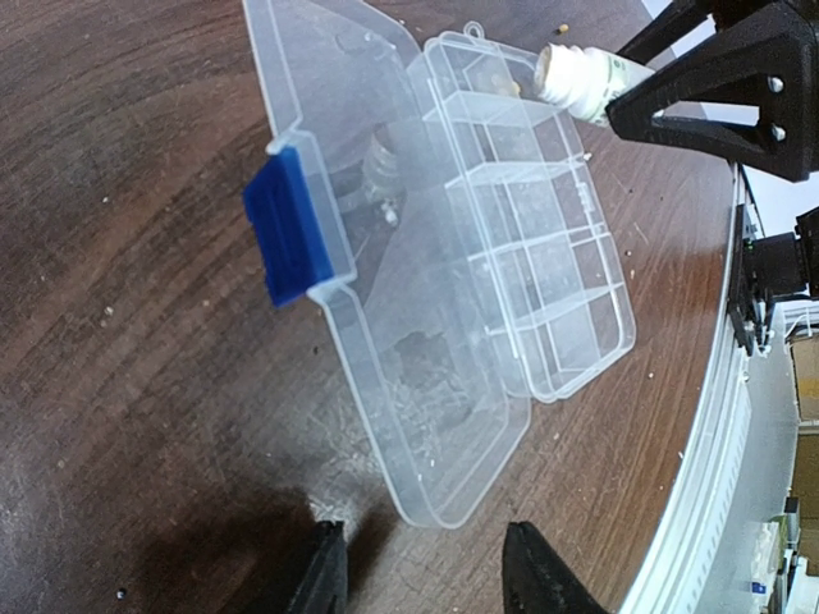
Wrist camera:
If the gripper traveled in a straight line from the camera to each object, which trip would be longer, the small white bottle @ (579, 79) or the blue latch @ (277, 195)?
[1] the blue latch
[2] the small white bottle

[2] the small white bottle

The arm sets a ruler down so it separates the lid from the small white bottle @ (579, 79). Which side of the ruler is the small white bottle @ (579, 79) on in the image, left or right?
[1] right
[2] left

[1] right

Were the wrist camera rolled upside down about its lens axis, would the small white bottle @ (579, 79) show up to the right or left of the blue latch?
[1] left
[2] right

[1] left

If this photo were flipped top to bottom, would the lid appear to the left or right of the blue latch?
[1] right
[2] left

[1] right

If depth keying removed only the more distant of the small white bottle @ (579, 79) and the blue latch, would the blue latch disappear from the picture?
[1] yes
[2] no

[2] no

